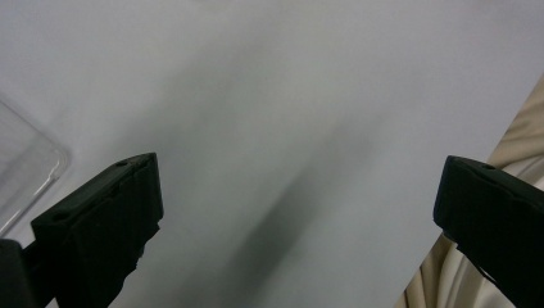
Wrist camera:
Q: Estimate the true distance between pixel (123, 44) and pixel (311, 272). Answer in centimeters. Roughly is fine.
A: 17 centimeters
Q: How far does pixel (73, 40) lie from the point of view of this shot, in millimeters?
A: 164 millimeters
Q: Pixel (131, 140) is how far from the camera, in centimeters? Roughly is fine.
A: 16 centimeters
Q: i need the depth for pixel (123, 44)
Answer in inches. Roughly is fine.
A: 7 inches
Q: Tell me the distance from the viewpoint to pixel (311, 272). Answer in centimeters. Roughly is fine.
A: 16 centimeters
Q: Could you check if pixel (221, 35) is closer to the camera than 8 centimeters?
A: no
